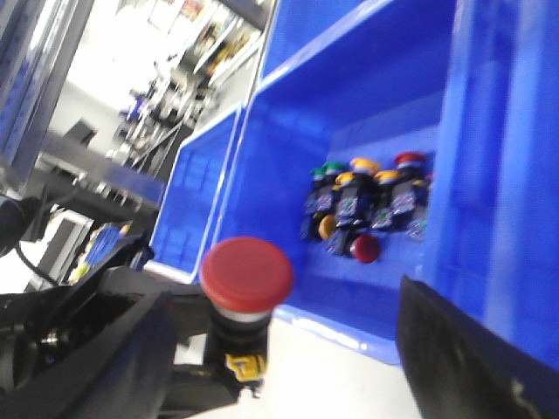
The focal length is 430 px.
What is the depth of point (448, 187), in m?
0.281
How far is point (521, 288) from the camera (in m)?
0.222
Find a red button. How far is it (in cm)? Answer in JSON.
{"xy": [245, 272], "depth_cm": 17.1}
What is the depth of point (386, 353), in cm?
29.4
